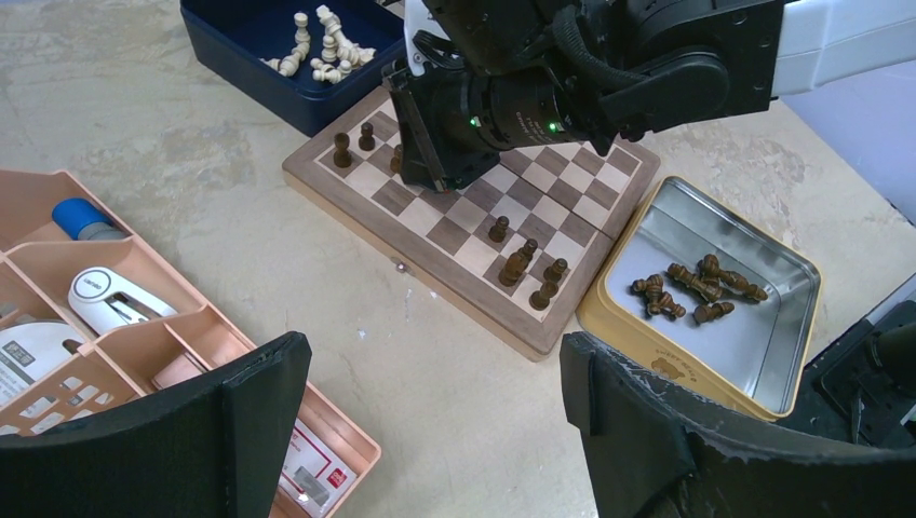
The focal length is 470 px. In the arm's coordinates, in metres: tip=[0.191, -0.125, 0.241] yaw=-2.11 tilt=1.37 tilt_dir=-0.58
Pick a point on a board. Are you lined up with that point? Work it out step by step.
Board: pixel (564, 191)
Going straight down, the gripper lands at: (391, 452)
Offset right in the image ≈ 0.151 m
Offset up in the image ≈ 0.246 m
Image right, in the arm's axes = (cos(yaw), sin(yaw)) = (cos(-2.11), sin(-2.11)) = (-0.513, -0.858)
Image up, in the arm's axes = (-sin(yaw), cos(yaw)) = (0.858, -0.513)
Move = offset right · image right + offset up · image up = 0.151 · (-0.513, -0.858) + 0.246 · (0.858, -0.513) = (0.134, -0.256) m
New position = tip + move = (0.191, -0.125) + (0.134, -0.256) = (0.325, -0.381) m
Distance to move = √(0.134² + (-0.256)²) = 0.289 m
Lined up (within 0.02 m)? 0.289 ≥ 0.02, so no
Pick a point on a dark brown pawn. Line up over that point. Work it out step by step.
Dark brown pawn: pixel (341, 139)
Going straight down, the gripper lands at: (391, 452)
Offset right in the image ≈ -0.066 m
Offset up in the image ≈ 0.243 m
Image right, in the arm's axes = (cos(yaw), sin(yaw)) = (cos(-2.11), sin(-2.11)) = (-0.513, -0.858)
Image up, in the arm's axes = (-sin(yaw), cos(yaw)) = (0.858, -0.513)
Move = offset right · image right + offset up · image up = -0.066 · (-0.513, -0.858) + 0.243 · (0.858, -0.513) = (0.242, -0.068) m
New position = tip + move = (0.191, -0.125) + (0.242, -0.068) = (0.433, -0.193) m
Distance to move = √(0.242² + (-0.068)²) = 0.251 m
Lined up to begin with (within 0.02 m)? 0.251 ≥ 0.02, so no
